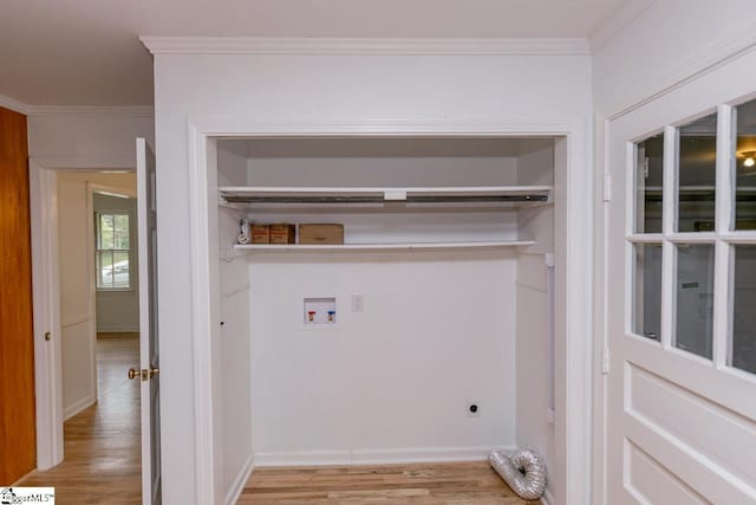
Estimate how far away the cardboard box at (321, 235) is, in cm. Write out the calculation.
Edge pixels: (297, 234), (344, 234)
Actual size ≈ 28.6 cm
Apparent size = 344 - 297 = 47 px
Focal length ≈ 440 px
Depth = focal length × actual size / apparent size = 440 × 28.6 / 47 = 267.7 cm
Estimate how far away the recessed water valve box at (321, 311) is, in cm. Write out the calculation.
Edge pixels: (303, 311), (336, 311)
Actual size ≈ 22.8 cm
Apparent size = 336 - 303 = 33 px
Depth = focal length × actual size / apparent size = 440 × 22.8 / 33 = 304.0 cm
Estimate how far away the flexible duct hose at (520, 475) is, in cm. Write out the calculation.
Edge pixels: (493, 450), (538, 499)
Actual size ≈ 39.2 cm
Apparent size = √((538 - 493)² + (499 - 450)²) = 67 px
Depth = focal length × actual size / apparent size = 440 × 39.2 / 67 = 257.4 cm
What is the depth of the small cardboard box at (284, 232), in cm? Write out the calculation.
Edge pixels: (269, 233), (296, 233)
Actual size ≈ 16.2 cm
Apparent size = 296 - 269 = 27 px
Depth = focal length × actual size / apparent size = 440 × 16.2 / 27 = 264.0 cm
